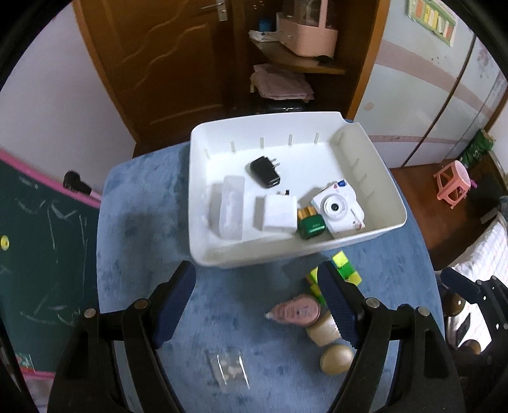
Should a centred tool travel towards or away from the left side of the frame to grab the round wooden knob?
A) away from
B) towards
A
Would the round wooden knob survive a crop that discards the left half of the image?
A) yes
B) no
A
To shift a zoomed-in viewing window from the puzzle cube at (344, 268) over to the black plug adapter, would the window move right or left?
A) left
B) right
A
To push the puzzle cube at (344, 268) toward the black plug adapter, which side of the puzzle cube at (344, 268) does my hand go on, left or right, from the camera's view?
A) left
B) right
B
